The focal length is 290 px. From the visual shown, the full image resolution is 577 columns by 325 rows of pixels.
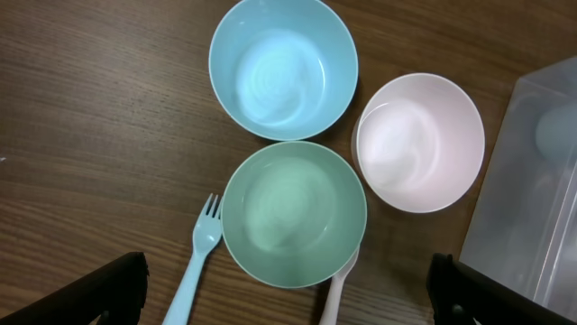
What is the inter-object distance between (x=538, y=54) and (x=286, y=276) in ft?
1.16

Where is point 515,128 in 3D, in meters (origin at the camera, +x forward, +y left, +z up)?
(0.296, -0.231, 0.035)

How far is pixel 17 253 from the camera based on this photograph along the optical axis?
0.25 metres

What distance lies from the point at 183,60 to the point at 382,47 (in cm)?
19.3

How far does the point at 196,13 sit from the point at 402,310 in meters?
0.35

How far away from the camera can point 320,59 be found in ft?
0.91

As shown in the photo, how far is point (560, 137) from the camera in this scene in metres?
0.24

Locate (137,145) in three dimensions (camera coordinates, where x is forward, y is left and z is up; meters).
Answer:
(0.261, 0.136, 0.016)

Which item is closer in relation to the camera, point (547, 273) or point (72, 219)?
point (547, 273)

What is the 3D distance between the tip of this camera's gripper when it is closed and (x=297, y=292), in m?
0.21

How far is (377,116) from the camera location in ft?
0.95

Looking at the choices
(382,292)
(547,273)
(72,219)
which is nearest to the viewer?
(547,273)

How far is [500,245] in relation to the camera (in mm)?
267

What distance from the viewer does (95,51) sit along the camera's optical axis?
25.5 centimetres

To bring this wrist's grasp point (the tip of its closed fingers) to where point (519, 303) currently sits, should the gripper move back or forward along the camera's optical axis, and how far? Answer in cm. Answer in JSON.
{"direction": "back", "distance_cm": 3.3}

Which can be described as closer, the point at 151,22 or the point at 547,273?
the point at 547,273

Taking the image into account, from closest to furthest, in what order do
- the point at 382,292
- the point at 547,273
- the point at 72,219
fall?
the point at 547,273 < the point at 72,219 < the point at 382,292

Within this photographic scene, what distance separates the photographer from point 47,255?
253 millimetres

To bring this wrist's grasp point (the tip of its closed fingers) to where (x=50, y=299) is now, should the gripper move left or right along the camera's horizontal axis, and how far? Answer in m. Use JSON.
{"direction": "left", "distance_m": 0.051}

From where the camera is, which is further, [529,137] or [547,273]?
[529,137]

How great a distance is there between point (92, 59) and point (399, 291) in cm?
36.6

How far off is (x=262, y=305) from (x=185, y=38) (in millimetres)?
260

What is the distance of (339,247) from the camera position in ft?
0.84

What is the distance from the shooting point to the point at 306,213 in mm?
282

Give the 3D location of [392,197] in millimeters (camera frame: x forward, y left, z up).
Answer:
(277, -98, -32)

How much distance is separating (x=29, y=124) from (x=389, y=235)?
0.34 metres

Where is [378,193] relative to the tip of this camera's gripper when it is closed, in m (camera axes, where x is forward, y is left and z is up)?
(0.150, -0.076, 0.008)
